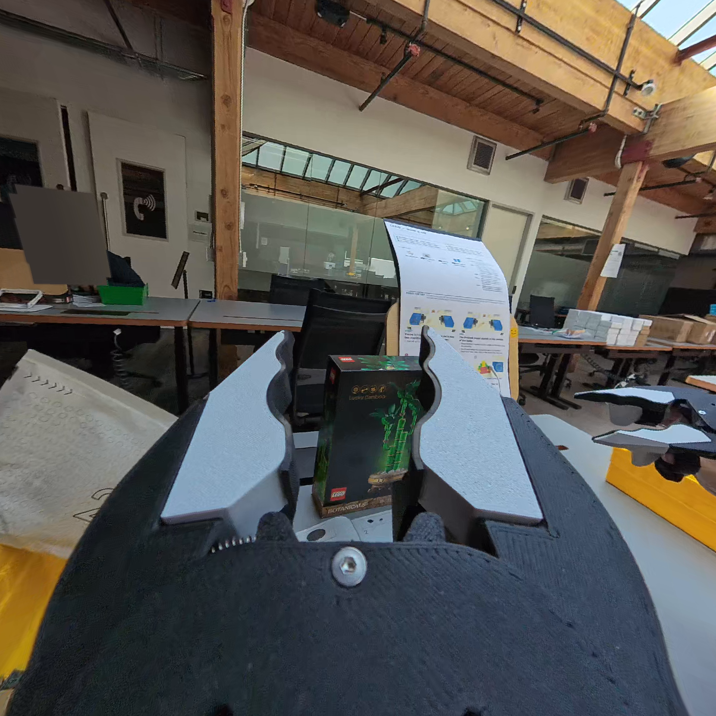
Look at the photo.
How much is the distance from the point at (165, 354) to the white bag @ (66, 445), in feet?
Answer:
11.3 ft
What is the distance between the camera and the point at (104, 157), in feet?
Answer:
11.2 ft
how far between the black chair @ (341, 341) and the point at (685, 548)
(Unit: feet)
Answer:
3.9 ft
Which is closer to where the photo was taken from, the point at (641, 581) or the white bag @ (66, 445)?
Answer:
the point at (641, 581)
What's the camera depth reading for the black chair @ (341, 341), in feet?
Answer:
4.6 ft
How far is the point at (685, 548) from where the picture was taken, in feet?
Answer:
1.7 ft
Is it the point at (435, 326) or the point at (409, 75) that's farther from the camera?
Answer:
the point at (409, 75)
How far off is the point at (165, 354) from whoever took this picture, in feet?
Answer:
10.6 ft
